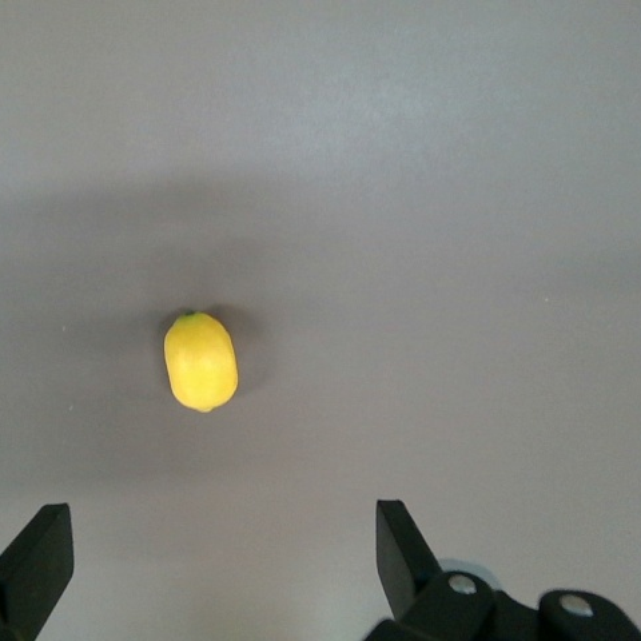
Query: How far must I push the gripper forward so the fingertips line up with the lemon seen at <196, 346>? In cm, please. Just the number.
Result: 27.3
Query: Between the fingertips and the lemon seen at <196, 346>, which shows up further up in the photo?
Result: the lemon seen at <196, 346>
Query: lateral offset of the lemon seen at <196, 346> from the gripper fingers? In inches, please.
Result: left by 1.5
